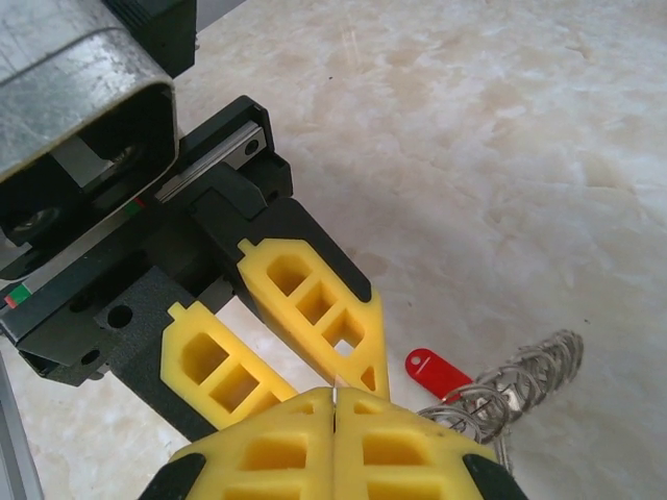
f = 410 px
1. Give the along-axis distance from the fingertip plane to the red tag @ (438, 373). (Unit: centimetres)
13.1
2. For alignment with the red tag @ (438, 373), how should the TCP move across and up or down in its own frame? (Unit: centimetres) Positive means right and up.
(+6.6, -10.8)
